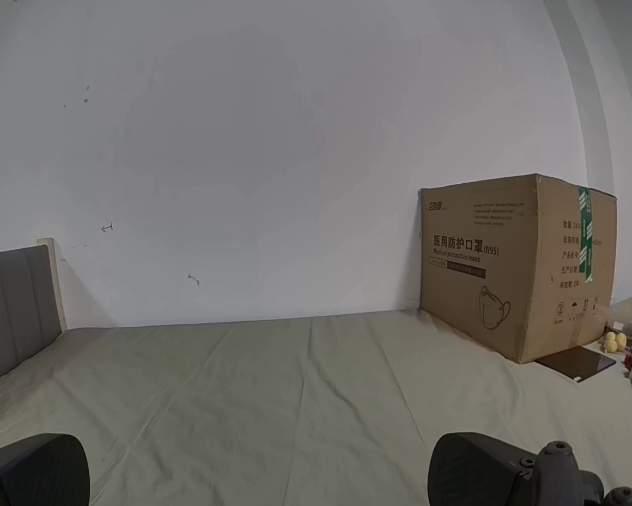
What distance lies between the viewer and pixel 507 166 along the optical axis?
1365 millimetres

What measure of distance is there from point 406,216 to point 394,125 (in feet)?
1.241

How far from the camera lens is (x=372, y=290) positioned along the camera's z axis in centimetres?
125.2

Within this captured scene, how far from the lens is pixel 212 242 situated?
1088mm

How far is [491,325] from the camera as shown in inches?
33.58

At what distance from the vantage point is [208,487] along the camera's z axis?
32.5 cm

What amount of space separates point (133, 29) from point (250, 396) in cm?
142.6

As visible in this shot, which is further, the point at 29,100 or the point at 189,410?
the point at 29,100

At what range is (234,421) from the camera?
0.495 m

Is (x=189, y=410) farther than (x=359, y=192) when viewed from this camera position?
No

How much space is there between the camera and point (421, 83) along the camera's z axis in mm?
1216

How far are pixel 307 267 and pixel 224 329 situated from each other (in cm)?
38.8

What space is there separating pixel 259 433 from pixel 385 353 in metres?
0.454

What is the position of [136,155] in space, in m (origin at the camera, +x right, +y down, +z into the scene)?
(-0.651, -0.384, 0.990)

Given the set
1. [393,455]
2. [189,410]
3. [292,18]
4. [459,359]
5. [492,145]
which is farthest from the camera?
[492,145]

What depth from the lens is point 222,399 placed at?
566mm

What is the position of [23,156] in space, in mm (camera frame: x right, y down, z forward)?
(-1181, -453, 849)

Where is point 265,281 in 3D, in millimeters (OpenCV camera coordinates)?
(-188, 105, 1146)

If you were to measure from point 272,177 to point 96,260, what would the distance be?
754 mm

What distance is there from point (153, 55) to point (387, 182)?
3.505 feet

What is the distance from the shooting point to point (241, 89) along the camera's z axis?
3.474 feet

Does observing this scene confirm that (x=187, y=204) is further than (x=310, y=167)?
No

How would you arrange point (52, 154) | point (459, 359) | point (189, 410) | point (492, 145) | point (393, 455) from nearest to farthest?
point (393, 455) → point (189, 410) → point (459, 359) → point (52, 154) → point (492, 145)
